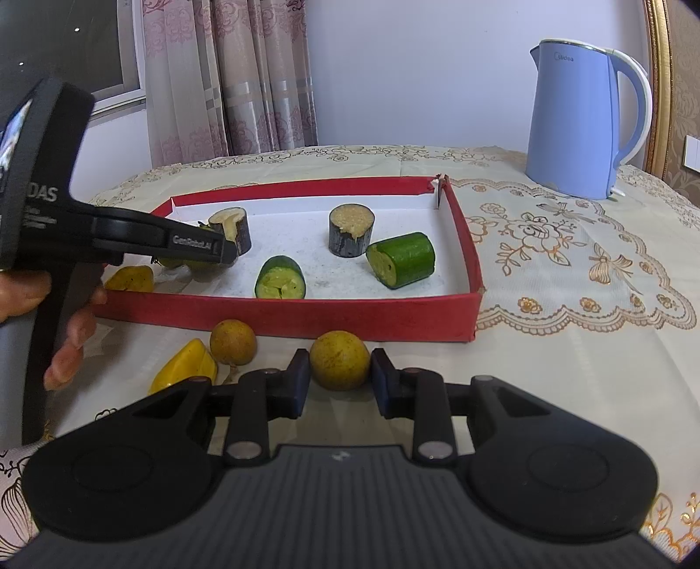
farther item, the surface at <522, 54> vs the surface at <74, 300>: surface at <522, 54>
range to the surface at <323, 345> (m): 0.136
camera depth of the surface at <541, 69> (m): 0.334
estimated depth of the surface at <504, 103> (m): 0.841
nearer to lens (the surface at <497, 250> / the surface at <402, 190>): surface at <497, 250>
